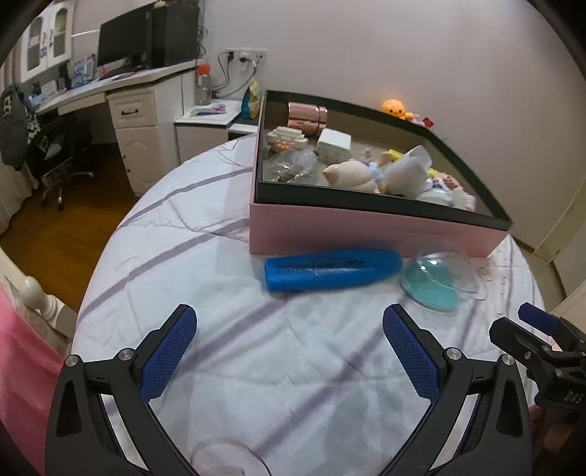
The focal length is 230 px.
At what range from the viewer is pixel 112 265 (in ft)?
0.408

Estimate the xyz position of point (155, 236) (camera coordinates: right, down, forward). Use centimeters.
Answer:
(-9.7, -0.3, 14.6)

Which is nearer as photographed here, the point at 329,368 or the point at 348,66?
the point at 329,368

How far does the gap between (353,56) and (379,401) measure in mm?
1364

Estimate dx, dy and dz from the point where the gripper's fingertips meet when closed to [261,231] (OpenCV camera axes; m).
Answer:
(-0.016, -0.040, 0.008)

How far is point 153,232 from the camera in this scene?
0.149 m

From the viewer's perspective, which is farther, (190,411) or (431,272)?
(431,272)

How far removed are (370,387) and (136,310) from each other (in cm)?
14.5

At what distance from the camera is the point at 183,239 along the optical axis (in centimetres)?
14.9

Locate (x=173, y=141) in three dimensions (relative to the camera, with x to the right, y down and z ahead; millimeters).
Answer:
(-587, -512, 971)

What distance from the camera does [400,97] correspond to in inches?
39.17

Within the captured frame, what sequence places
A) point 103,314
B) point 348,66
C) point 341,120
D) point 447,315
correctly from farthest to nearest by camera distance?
point 348,66 > point 341,120 > point 447,315 > point 103,314

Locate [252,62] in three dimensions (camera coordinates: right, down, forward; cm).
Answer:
(-19.6, -98.9, 95.0)

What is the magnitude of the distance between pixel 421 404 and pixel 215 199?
218mm

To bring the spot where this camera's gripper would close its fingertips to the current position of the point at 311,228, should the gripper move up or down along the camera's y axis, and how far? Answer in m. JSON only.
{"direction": "up", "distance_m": 0.042}

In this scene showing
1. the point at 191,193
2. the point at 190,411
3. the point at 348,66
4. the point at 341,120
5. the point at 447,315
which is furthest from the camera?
the point at 348,66

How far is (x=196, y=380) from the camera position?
9.3 cm

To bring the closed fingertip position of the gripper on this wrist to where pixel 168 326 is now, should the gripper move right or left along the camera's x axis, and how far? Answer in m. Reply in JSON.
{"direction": "left", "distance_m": 0.051}

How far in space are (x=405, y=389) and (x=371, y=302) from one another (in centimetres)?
6.5

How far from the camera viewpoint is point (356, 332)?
0.126m

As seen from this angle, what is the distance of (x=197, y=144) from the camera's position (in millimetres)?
1012

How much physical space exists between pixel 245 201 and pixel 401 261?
0.134 meters

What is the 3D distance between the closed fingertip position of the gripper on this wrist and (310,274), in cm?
2.1

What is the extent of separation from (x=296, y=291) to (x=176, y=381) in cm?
9.0

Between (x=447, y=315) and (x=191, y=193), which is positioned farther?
(x=191, y=193)

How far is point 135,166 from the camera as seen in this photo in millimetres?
955

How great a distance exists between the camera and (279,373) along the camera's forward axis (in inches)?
4.11
